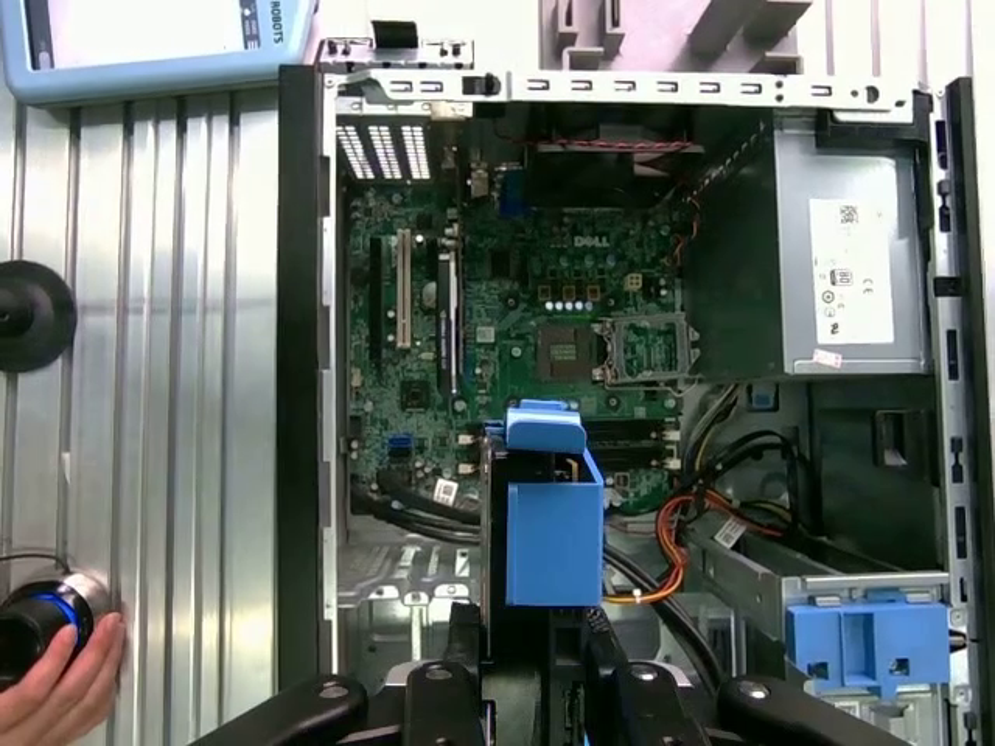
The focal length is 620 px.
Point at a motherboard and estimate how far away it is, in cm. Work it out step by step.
Position in the image: (488, 303)
Endpoints: (350, 341), (694, 352)
Apparent size = √((694 − 350)² + (352 − 341)²) = 344 px
True size ≈ 24.8 cm
Depth = focal length × true size ÷ apparent size = 620 × 24.8 ÷ 344 = 44.7 cm
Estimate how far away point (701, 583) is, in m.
0.411
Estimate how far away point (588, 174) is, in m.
0.354
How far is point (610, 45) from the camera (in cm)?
47.1
